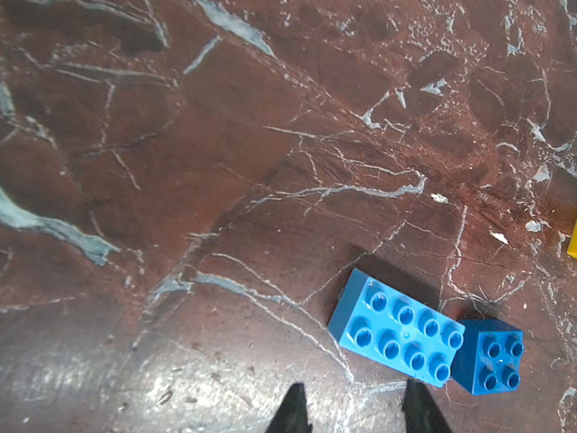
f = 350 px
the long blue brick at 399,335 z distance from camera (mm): 166
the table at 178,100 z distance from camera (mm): 158
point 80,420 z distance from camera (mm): 162
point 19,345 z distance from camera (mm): 156
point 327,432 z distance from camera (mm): 184
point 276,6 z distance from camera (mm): 161
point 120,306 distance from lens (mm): 161
